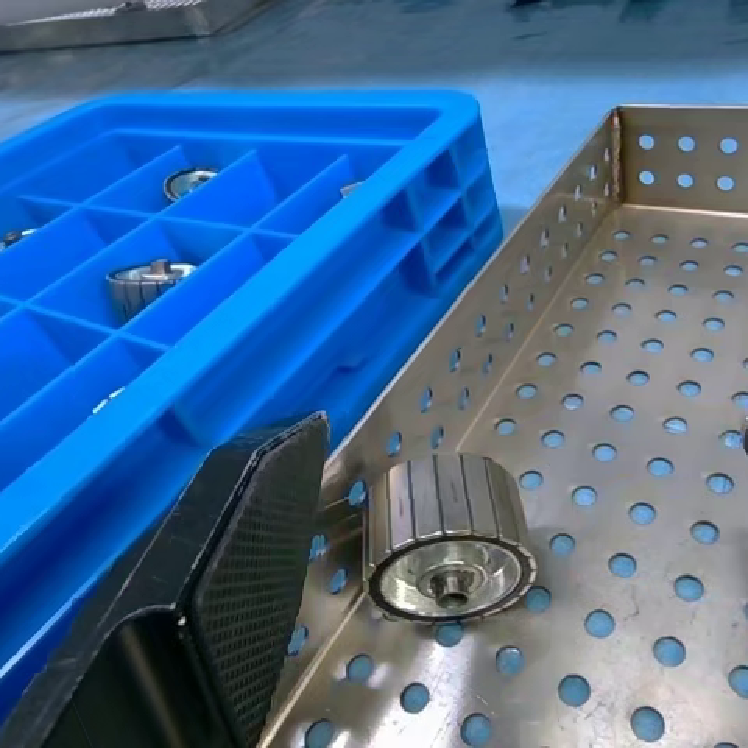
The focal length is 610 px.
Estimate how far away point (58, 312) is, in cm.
20.4
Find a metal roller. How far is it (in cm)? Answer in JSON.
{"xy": [448, 557], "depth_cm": 12.3}
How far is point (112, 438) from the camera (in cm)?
11.6
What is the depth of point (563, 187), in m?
0.202
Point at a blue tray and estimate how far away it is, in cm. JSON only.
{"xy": [317, 289], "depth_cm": 15.7}
